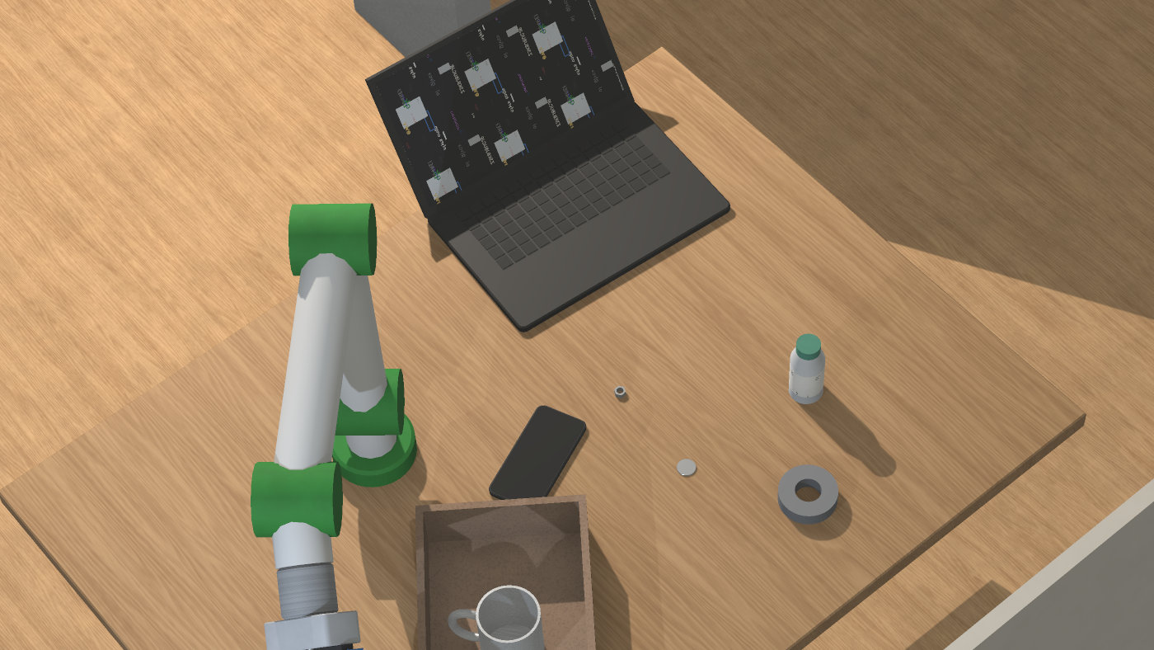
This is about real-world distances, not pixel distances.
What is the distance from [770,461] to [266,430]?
0.620m

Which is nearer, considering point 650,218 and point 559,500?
point 559,500

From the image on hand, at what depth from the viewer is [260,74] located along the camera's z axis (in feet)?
14.764

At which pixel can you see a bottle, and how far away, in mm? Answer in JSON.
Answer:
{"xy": [807, 369], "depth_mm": 3100}

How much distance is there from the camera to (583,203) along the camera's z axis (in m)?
3.333

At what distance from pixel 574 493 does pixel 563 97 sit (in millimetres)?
575

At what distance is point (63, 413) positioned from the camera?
4111 millimetres

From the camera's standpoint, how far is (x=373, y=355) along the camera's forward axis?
2940 millimetres

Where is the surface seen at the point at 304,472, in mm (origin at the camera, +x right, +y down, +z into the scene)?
(-284, 153, 2684)

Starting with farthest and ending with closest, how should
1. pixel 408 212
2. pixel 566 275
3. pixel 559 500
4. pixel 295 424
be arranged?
1. pixel 408 212
2. pixel 566 275
3. pixel 559 500
4. pixel 295 424

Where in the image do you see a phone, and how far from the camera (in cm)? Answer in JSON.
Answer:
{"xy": [538, 455], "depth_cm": 312.2}

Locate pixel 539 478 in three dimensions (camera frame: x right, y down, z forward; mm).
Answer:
(-45, 184, 3104)

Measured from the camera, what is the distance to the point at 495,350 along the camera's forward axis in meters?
3.223

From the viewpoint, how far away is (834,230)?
130.24 inches

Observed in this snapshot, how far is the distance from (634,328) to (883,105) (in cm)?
131.1

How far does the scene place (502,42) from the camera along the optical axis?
10.894 feet

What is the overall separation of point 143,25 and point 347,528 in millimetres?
1753

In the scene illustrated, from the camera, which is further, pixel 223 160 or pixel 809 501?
pixel 223 160

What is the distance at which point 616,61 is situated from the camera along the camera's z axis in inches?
134.01
